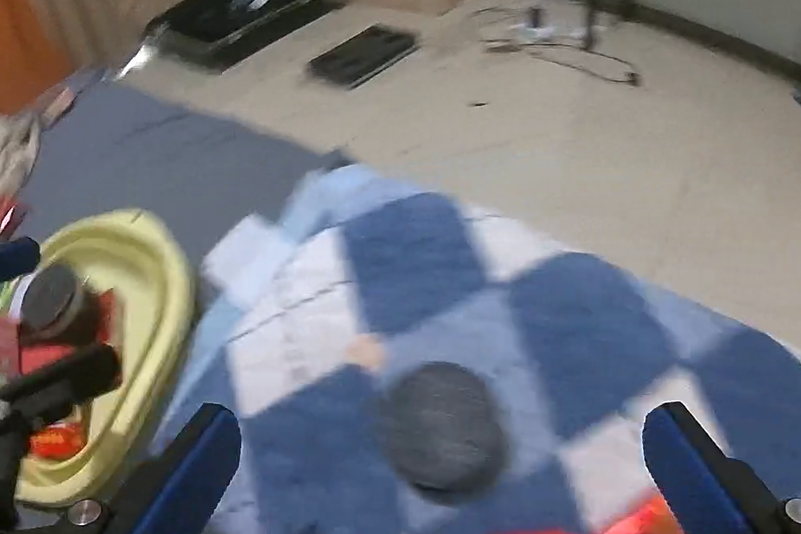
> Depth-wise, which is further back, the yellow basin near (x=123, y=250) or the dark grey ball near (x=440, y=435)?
The yellow basin is further.
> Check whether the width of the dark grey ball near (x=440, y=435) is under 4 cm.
no
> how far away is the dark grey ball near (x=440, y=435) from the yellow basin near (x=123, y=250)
Looks like 13.1 in.
